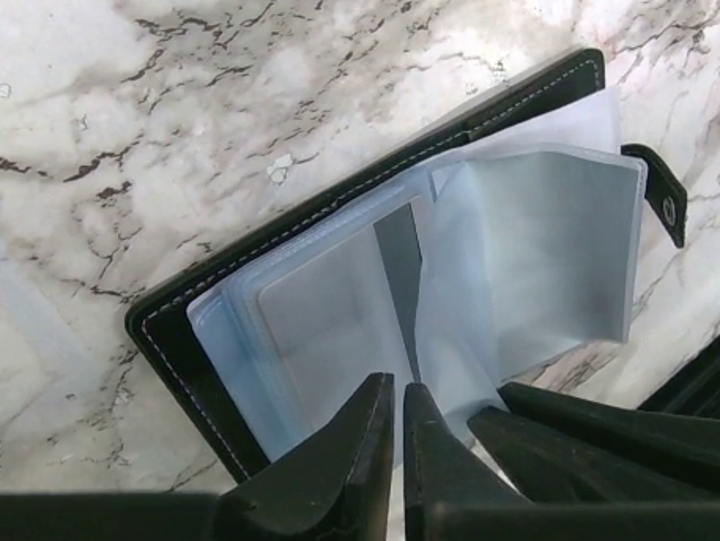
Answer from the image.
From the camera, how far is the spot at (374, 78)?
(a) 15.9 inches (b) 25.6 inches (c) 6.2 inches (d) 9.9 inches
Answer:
c
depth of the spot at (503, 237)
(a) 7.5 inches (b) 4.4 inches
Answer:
a
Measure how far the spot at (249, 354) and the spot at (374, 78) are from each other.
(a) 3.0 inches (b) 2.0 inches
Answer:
a
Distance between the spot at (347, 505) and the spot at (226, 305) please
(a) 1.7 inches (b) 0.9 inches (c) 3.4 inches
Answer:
c
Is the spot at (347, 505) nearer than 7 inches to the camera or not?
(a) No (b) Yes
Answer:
b
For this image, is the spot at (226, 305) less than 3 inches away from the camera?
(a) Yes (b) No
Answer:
b
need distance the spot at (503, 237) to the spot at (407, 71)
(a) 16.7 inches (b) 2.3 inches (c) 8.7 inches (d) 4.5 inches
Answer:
b
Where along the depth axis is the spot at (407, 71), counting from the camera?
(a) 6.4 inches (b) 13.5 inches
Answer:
a
